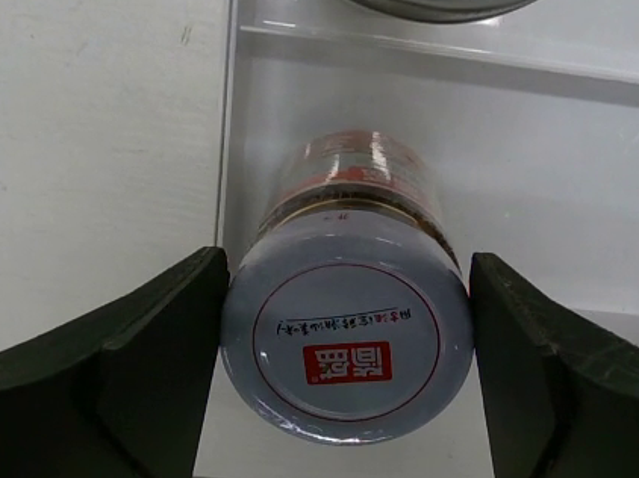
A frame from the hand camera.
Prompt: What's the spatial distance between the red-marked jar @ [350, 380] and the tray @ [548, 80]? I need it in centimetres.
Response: 14.6 centimetres

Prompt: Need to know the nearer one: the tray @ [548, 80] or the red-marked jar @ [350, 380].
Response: the red-marked jar

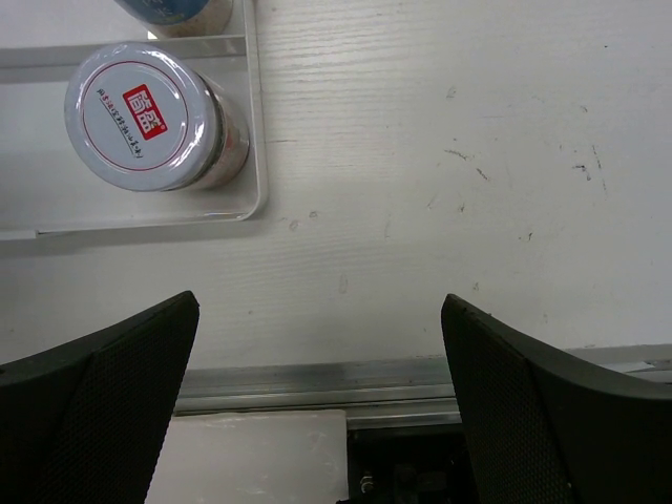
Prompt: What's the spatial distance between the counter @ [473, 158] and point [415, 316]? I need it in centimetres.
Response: 11.5 centimetres

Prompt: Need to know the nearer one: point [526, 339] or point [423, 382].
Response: point [526, 339]

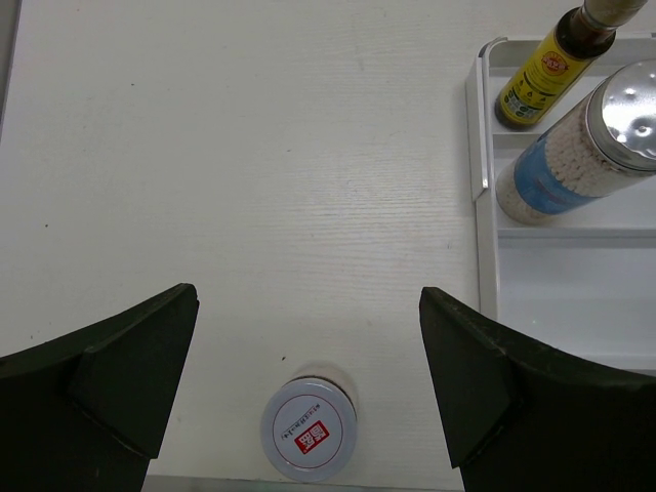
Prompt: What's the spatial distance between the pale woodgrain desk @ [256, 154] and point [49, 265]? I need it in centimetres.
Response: 22.8 centimetres

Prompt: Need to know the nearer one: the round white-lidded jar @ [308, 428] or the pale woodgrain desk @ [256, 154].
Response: the round white-lidded jar

